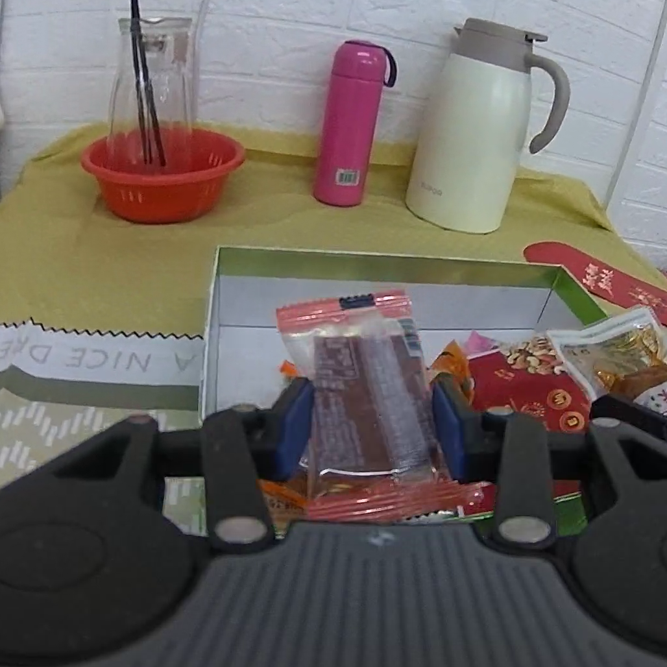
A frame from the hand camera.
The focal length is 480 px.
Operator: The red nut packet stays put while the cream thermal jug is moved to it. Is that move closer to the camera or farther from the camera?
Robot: closer
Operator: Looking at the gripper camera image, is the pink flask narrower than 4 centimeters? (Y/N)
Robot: N
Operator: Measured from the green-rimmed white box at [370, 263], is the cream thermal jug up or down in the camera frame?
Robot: up
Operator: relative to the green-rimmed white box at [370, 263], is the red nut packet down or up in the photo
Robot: down
